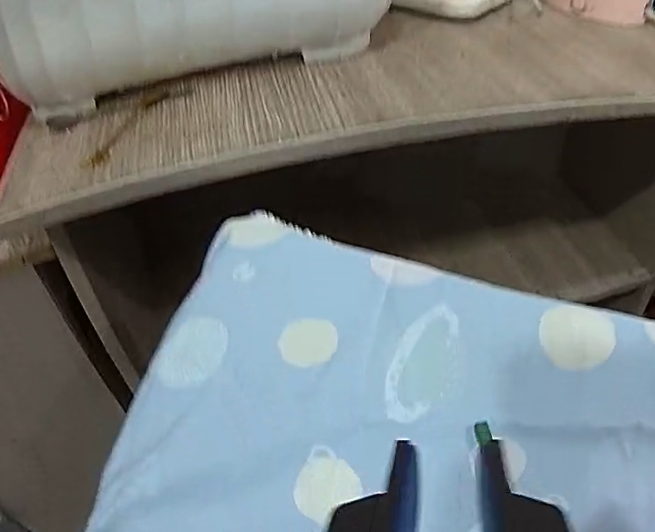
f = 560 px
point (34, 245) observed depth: 47.7 cm
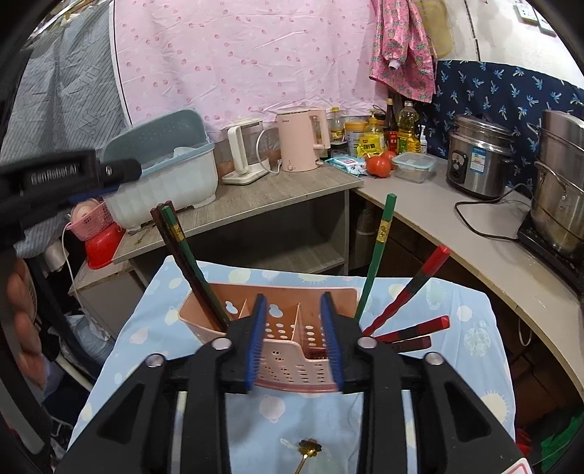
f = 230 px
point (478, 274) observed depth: 34.3 cm
